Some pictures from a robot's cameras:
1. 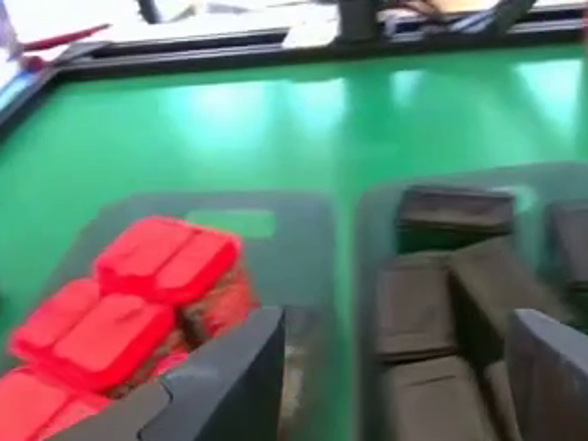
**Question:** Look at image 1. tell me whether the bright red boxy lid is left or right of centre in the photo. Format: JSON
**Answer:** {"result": "left"}

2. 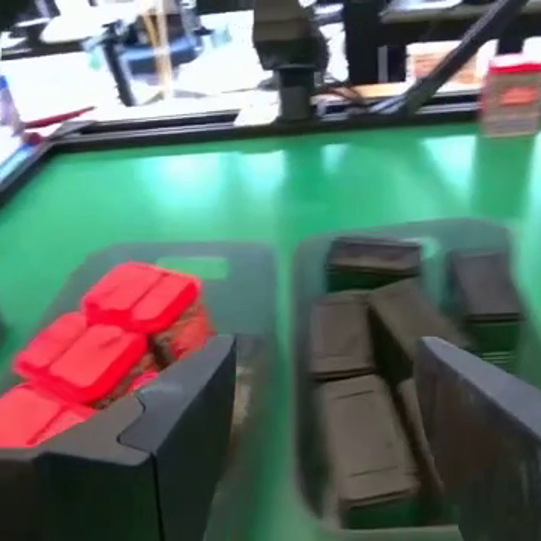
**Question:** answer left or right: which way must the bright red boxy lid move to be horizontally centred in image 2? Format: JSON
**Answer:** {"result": "right"}

